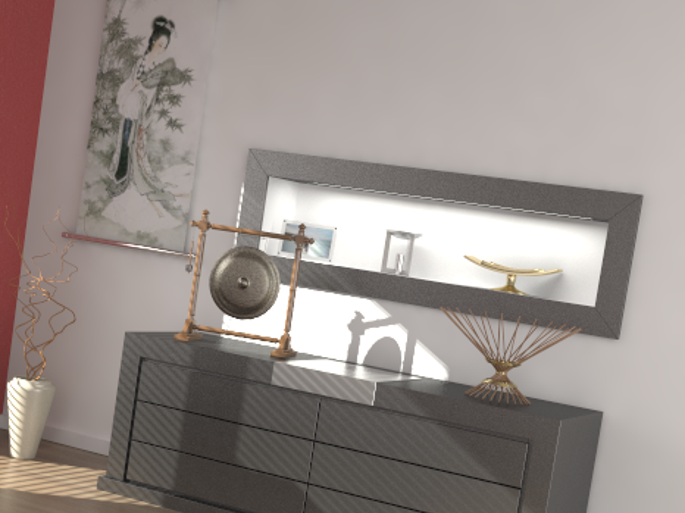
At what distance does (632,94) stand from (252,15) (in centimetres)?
160

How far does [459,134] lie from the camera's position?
4.91m

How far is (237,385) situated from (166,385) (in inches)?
11.9

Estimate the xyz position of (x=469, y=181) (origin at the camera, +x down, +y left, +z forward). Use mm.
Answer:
(-274, -469, 4857)

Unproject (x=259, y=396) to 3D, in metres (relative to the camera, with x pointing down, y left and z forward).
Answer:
(0.49, 0.29, 4.59)

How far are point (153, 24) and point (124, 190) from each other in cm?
70

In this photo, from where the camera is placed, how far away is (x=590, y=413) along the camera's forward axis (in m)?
4.41

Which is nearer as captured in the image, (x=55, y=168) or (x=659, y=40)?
(x=659, y=40)

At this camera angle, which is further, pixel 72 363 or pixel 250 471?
pixel 72 363

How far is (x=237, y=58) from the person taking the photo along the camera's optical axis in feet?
17.6

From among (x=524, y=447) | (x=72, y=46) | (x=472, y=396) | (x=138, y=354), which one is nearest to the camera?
(x=524, y=447)

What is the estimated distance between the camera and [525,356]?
4.37m

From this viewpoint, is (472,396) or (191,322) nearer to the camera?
(472,396)

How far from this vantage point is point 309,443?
4487mm

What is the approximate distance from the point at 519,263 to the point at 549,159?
18.8 inches

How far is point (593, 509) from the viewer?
4.60m

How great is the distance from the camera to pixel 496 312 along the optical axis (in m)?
4.78

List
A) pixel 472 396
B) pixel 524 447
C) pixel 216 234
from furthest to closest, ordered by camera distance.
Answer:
1. pixel 216 234
2. pixel 472 396
3. pixel 524 447

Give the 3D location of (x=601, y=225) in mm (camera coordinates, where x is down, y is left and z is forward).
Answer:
(-112, -966, 4900)

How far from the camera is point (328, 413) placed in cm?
446

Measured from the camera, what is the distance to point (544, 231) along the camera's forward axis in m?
5.00

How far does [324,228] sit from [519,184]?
0.90 metres

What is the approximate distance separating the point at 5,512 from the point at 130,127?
6.21 ft
